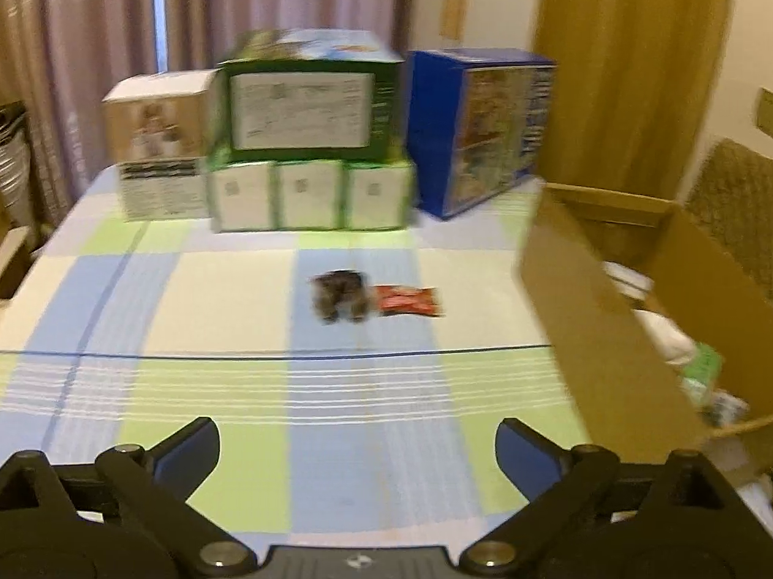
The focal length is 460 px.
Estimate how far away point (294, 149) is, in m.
0.518
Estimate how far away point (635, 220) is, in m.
0.489
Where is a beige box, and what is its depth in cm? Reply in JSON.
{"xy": [157, 150], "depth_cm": 51.9}
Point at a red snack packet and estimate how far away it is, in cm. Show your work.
Location: (409, 300)
Endpoints: (374, 300), (439, 302)
Apparent size = √((439 - 374)² + (302 - 300)²) = 65 px
Physical size ≈ 7.2 cm
Distance from the camera = focal length · physical size / apparent size = 460 · 7.2 / 65 = 51.0 cm
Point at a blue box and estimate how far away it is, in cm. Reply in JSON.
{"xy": [481, 126], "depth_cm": 56.9}
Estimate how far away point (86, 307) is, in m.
0.453
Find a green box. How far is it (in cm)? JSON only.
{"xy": [304, 101], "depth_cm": 47.8}
